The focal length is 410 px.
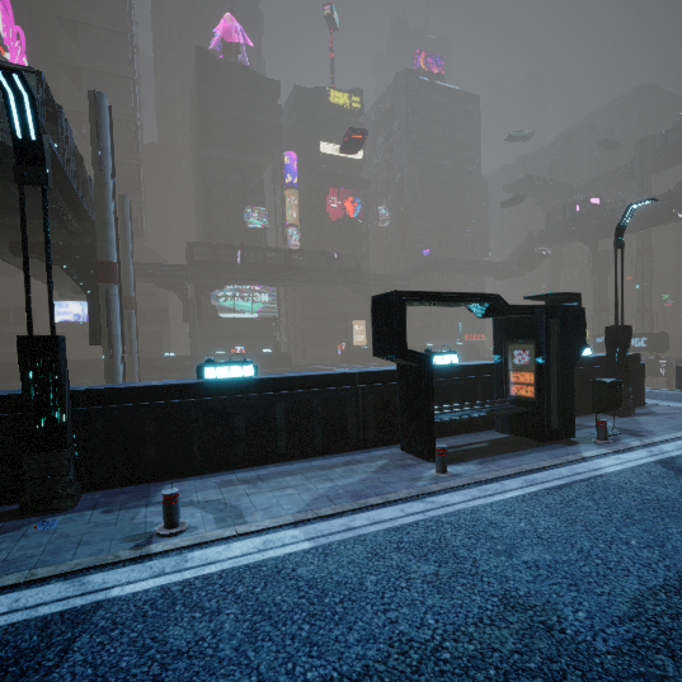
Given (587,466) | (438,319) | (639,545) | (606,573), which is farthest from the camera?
(438,319)

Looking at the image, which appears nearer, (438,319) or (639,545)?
(639,545)

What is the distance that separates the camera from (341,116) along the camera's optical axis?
69458 mm

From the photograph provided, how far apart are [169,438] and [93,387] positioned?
1.80 meters

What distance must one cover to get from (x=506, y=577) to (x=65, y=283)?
36720mm

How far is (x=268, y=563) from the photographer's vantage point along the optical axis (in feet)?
16.4

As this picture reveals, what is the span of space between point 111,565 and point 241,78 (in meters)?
71.0

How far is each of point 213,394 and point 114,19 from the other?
2936 inches

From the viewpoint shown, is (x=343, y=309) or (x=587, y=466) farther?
(x=343, y=309)

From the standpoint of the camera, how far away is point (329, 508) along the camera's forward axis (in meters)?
6.59

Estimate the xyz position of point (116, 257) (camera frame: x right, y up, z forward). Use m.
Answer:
(-11.27, 4.17, 20.90)

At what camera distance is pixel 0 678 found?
3366 mm

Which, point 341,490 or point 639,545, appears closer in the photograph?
point 639,545

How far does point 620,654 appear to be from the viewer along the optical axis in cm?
329

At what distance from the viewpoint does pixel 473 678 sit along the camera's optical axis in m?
3.12

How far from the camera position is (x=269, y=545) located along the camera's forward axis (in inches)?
215

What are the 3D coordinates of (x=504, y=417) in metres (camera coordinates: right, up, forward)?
(4.65, -2.17, 11.34)

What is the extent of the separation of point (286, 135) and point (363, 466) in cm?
7179

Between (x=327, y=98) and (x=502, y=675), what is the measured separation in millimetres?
76198

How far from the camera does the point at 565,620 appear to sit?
147 inches

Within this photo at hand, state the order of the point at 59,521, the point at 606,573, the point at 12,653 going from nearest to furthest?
1. the point at 12,653
2. the point at 606,573
3. the point at 59,521

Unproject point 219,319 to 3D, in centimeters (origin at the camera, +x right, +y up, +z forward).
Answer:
(-1753, 301, 5917)

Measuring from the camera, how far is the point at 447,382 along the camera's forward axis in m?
11.4
